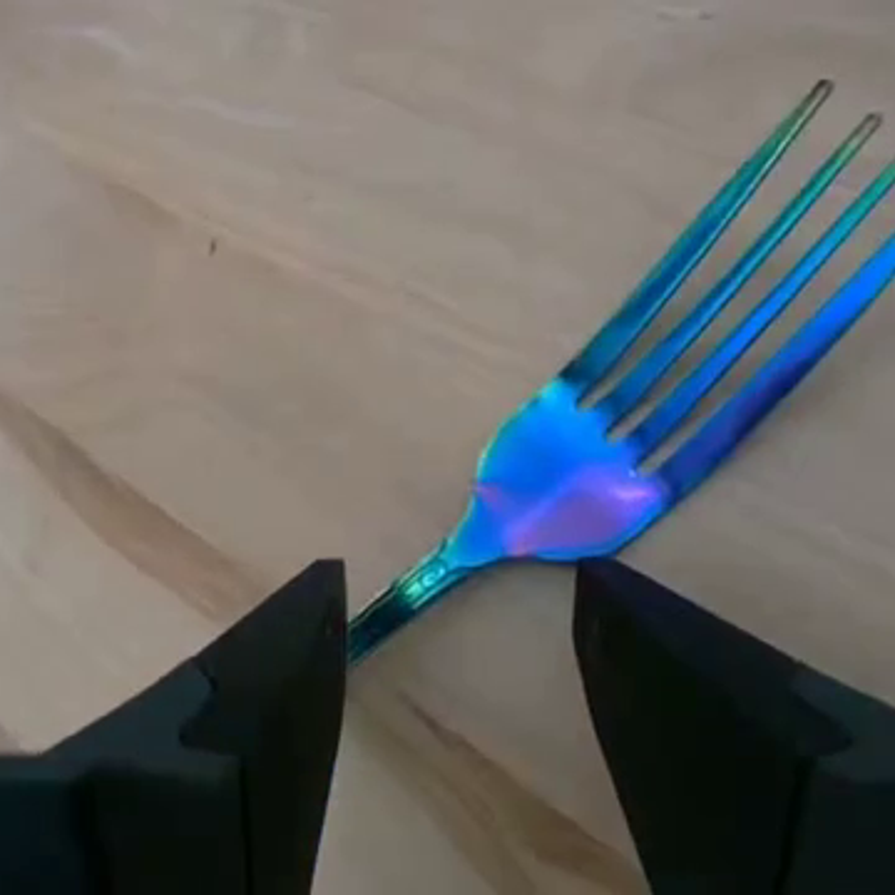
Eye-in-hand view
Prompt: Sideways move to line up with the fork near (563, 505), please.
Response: 14mm right

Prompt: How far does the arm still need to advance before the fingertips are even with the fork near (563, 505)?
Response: about 5mm

